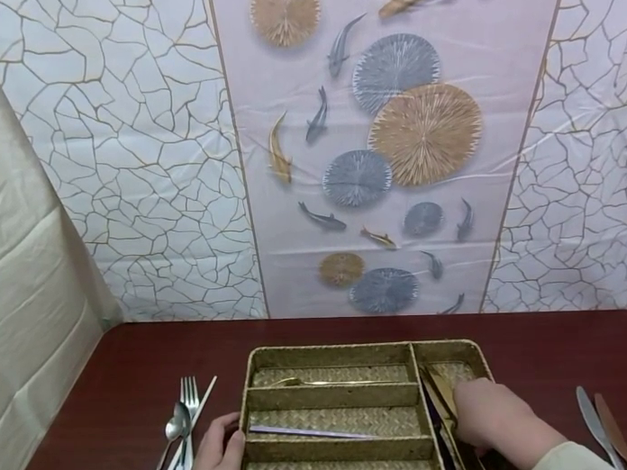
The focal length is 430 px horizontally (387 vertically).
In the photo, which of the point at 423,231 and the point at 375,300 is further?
the point at 375,300

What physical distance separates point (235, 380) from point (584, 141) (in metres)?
0.64

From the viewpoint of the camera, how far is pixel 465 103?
1.871 ft

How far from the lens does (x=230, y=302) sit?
0.79 metres

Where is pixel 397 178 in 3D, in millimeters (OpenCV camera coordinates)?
(121, -90, 630)

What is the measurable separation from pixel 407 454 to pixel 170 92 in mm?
600

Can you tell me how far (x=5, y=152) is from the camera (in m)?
0.56

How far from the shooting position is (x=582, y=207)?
0.66 m

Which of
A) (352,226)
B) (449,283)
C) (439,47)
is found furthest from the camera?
(449,283)

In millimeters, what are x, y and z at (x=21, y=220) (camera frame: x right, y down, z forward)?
(-389, -21, 576)

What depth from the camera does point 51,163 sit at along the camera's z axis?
59.9 cm

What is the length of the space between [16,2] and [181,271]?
0.45m

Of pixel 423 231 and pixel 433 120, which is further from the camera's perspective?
pixel 423 231

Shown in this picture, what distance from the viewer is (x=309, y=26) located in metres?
0.51

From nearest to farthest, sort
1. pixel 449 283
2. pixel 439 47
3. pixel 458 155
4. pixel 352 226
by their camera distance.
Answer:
pixel 439 47 → pixel 458 155 → pixel 352 226 → pixel 449 283

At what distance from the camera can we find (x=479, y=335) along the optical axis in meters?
0.74

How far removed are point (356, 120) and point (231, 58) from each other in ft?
0.59

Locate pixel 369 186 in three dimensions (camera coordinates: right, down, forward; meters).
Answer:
(0.082, -0.078, 0.637)

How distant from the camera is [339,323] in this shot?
0.82m

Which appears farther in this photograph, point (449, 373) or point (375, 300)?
point (375, 300)

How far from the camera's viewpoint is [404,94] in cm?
56.1

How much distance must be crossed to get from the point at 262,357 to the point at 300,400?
0.351ft

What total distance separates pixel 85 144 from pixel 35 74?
0.342ft
